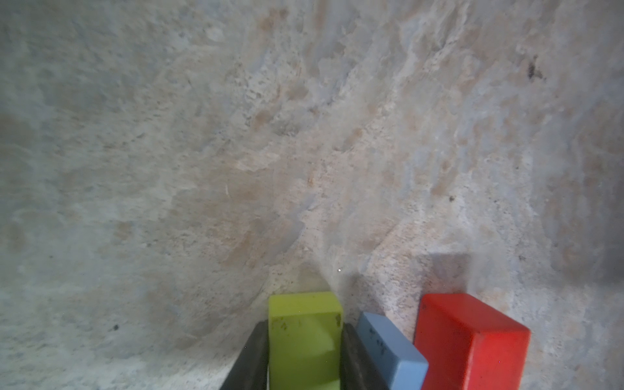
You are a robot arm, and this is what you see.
**What's the camera's distance to the point at (552, 224) in inches? Return JSON.**
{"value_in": 4.8}

**How far into the scene is the point at (54, 341), counting from the camera in inches? Return JSON.**
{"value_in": 3.3}

**Now find how far the point at (160, 289) is from the point at (516, 355). Give it in inches. Return JSON.**
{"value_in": 5.9}

**Estimate depth: the point at (441, 140). Give it in inches. Return JSON.**
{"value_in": 4.1}

**The point at (507, 42) is how far from the camera in inches? Return JSON.**
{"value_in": 4.0}

